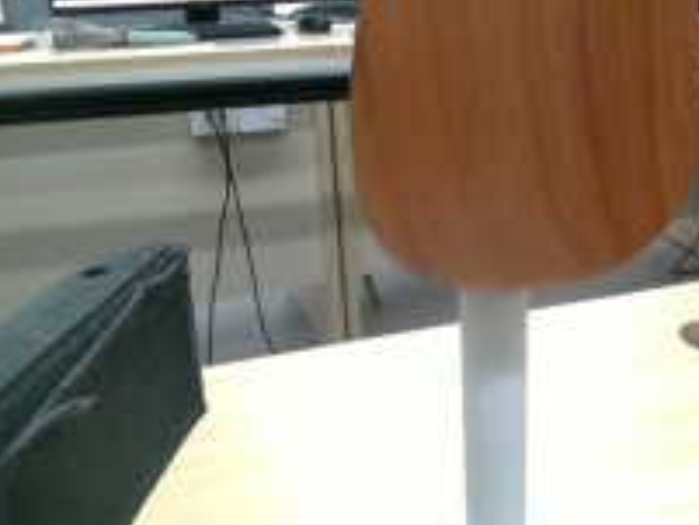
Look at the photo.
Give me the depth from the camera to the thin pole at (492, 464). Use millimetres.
It's 216 millimetres away.

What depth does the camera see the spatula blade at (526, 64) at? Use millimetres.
144 millimetres.

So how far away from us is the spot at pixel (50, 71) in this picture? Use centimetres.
Roughly 136.3 centimetres.

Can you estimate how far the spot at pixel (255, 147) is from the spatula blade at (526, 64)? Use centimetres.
~143.3 centimetres

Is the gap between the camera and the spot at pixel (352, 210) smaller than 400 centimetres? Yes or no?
yes

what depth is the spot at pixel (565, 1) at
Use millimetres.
That's 140 millimetres.

